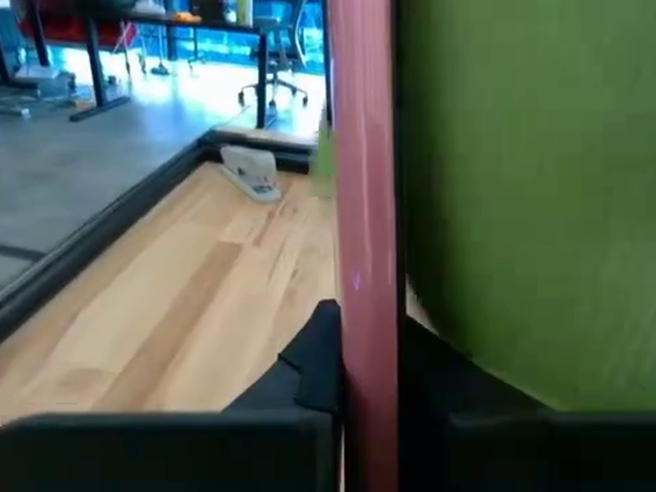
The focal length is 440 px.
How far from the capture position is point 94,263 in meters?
0.408

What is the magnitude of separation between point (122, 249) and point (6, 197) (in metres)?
2.091

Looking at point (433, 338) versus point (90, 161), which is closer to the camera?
point (433, 338)

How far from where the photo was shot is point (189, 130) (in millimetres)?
2971

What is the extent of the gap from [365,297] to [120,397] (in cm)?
27.4

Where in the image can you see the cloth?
(578, 193)

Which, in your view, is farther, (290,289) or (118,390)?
(290,289)

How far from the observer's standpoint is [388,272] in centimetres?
7.0

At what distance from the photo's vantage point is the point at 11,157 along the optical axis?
2.419m

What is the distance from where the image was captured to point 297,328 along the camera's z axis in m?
0.352

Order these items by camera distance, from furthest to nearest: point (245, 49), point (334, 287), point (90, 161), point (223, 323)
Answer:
point (245, 49) > point (90, 161) > point (334, 287) > point (223, 323)

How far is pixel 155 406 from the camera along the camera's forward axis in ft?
0.926

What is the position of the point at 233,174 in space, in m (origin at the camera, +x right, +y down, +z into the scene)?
(-0.125, -0.094, 0.582)

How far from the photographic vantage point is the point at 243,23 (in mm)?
2694

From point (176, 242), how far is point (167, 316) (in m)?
0.111

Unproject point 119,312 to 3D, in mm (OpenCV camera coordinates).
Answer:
(-169, 54, 355)

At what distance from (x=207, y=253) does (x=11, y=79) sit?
366.2 centimetres

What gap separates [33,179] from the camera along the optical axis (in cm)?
221.1
